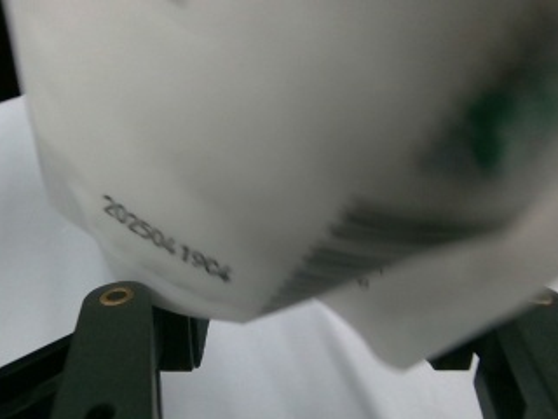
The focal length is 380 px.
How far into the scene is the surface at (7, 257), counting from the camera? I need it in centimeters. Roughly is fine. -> It's about 19 cm away.
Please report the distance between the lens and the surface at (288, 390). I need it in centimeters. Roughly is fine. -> I'd say 13 cm.
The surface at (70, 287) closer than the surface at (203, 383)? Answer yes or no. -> No.
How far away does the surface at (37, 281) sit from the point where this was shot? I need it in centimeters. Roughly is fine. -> Close to 18 cm.
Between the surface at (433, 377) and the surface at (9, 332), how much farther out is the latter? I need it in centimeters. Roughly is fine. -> The gap is 3 cm.
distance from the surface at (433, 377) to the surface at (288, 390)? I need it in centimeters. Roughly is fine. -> Straight line: 5 cm.
